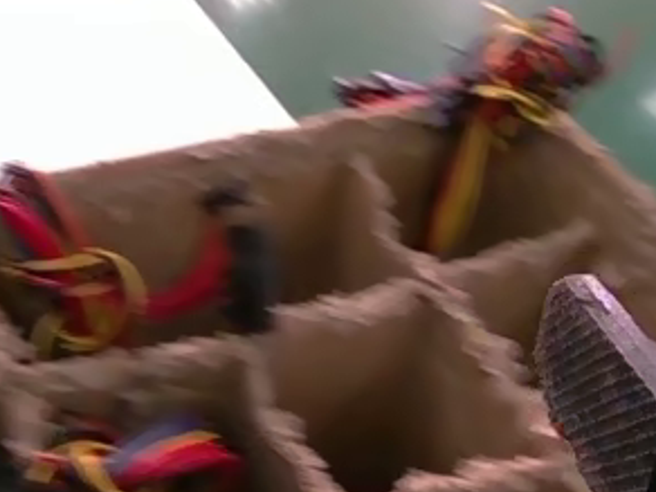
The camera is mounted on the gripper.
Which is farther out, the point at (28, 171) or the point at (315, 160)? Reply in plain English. My answer is the point at (315, 160).
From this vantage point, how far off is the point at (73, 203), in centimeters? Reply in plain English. 38.6 centimeters or so.
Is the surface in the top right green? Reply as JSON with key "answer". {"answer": "yes"}
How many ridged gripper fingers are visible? There is one ridged gripper finger visible.
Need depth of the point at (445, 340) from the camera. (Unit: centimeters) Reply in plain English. Its depth is about 41.3 centimeters.
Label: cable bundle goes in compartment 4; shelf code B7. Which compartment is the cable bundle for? The cable bundle goes in compartment 4.
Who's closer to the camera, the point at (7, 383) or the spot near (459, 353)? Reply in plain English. The point at (7, 383) is closer.
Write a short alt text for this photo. Colorful cables in a divided brown container
